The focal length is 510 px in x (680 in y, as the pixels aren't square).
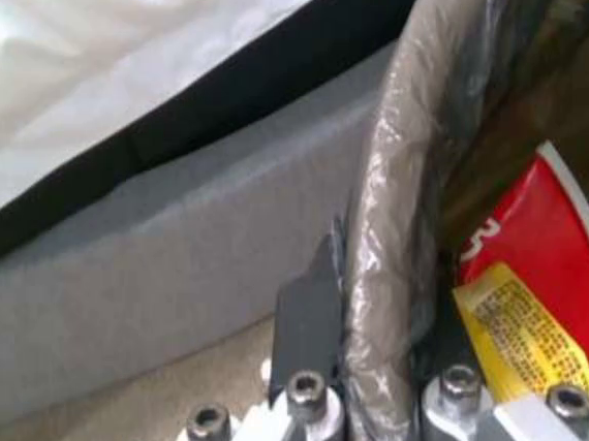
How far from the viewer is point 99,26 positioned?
329mm

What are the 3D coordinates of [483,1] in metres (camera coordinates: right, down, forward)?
(0.047, -0.041, 0.126)

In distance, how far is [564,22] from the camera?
0.560 feet

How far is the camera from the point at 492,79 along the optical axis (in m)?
0.146

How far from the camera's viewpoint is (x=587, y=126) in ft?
0.684

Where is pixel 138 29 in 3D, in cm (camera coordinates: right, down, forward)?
(-10.3, -9.5, 34.1)

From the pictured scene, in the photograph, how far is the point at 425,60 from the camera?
0.400 feet

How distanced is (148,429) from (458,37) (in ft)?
1.643

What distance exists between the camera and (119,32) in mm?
336

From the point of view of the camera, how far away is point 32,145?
14.08 inches

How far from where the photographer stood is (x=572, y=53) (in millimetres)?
183

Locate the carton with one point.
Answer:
[565,276]
